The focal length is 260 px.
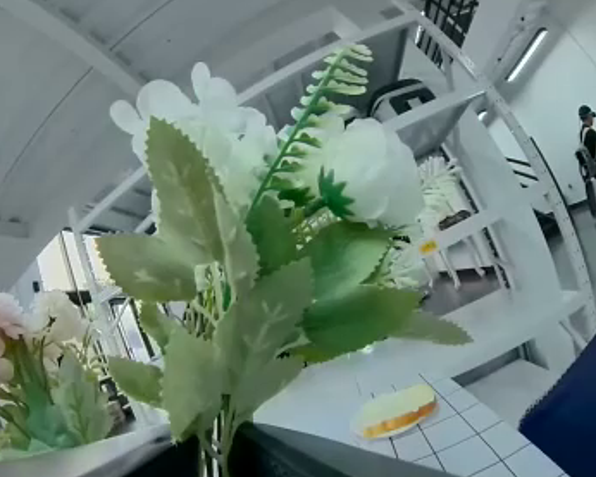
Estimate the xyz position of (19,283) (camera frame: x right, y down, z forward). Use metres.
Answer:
(-4.439, 0.504, 2.617)

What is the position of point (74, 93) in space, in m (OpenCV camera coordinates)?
(-1.432, -1.127, 1.324)

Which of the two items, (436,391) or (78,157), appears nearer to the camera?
(436,391)

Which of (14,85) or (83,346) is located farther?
(14,85)

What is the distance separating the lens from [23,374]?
0.102m

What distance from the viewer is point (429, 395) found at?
0.405m

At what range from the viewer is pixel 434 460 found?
0.276m

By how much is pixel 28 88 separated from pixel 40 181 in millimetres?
942

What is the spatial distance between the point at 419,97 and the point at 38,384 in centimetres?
150.5

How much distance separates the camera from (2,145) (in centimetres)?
113.0

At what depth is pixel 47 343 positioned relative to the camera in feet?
0.415

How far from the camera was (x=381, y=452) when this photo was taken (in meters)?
0.339

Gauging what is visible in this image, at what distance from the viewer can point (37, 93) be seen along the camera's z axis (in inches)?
43.83

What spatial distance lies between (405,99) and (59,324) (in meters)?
1.420

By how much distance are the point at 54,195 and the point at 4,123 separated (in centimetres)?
94.5

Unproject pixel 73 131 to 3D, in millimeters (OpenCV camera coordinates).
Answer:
(-1652, -954, 1525)

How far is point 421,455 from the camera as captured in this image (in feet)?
0.977

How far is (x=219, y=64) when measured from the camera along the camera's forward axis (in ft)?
5.754

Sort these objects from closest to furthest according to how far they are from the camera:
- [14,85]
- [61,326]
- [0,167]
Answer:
[61,326] < [14,85] < [0,167]

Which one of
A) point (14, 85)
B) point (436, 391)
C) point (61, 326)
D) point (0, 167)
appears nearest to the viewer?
point (61, 326)

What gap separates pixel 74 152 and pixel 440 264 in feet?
16.246

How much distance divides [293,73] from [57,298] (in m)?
1.190

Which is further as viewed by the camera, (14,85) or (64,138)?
(64,138)
